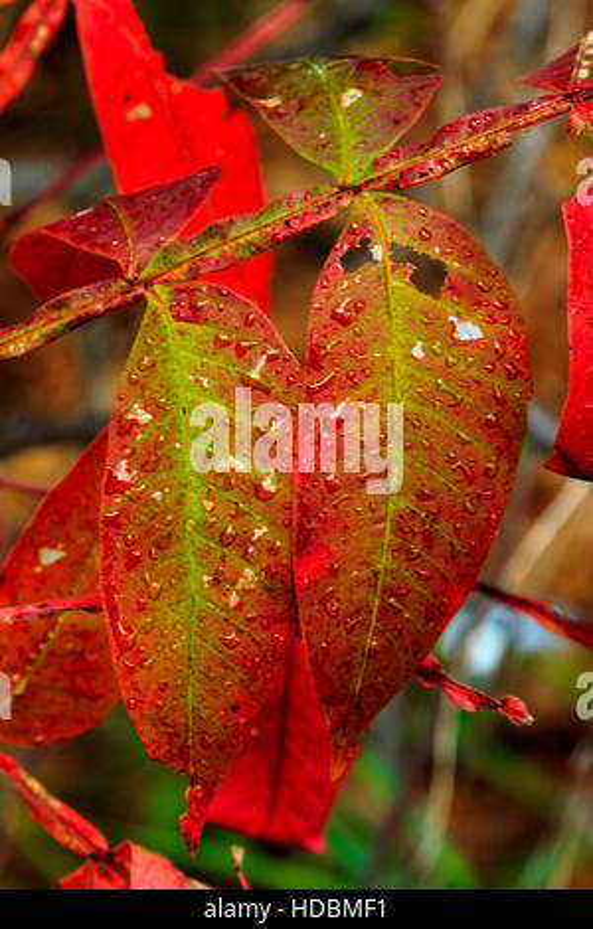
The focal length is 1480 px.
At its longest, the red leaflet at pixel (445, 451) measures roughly 6 centimetres.
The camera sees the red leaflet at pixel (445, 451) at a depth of 16 centimetres.
